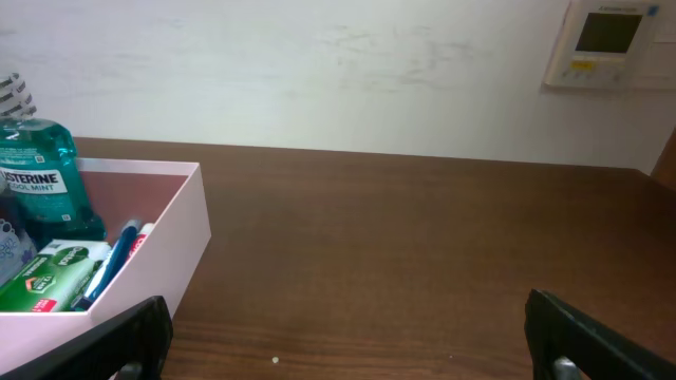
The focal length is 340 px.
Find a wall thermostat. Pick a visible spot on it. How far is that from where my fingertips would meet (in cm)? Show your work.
Where the fingertips would meet: pixel (334, 314), depth ~ 9.5 cm
Wall thermostat: pixel (611, 42), depth ~ 50.9 cm
Ahead = object depth - fingertip depth = 50.9 - 9.5 = 41.4 cm
Right of the fingertips ~ 41.5 cm
Down from the fingertips ~ -25.4 cm
Distance = sqrt(ahead**2 + right**2 + down**2) = sqrt(41.4**2 + 41.5**2 + (-25.4)**2) = 63.9 cm
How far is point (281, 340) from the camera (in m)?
0.279
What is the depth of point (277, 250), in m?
0.377
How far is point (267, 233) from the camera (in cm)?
40.2
